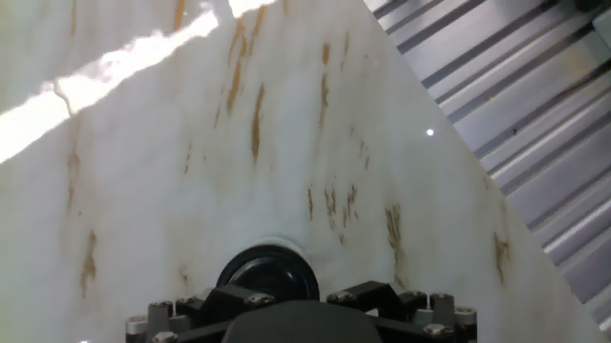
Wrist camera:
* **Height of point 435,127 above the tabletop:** 0.000 m
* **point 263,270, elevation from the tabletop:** 0.126 m
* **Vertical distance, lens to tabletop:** 0.381 m
